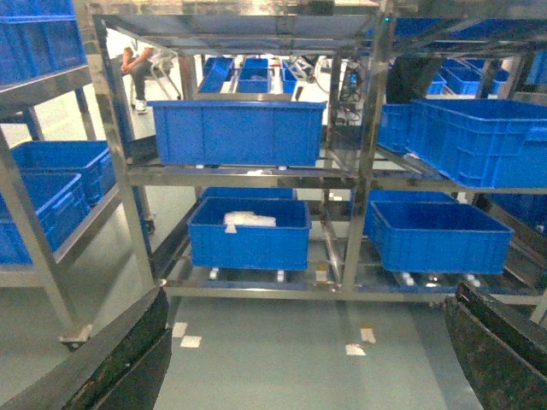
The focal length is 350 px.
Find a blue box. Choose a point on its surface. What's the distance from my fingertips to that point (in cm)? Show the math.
Where the fingertips would meet: pixel (311, 291), depth ≈ 10.0 cm
Blue box: pixel (276, 248), depth ≈ 120.2 cm
Forward = object depth − fingertip depth = 120.2 − 10.0 = 110.2 cm
Right of the fingertips ≈ -2.5 cm
Down from the fingertips ≈ 9.8 cm
Distance = √(forward² + right² + down²) = √(110.2² + (-2.5)² + 9.8²) = 110.7 cm
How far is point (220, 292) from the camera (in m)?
1.154
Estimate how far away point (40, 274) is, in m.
1.024
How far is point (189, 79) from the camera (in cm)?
148.7
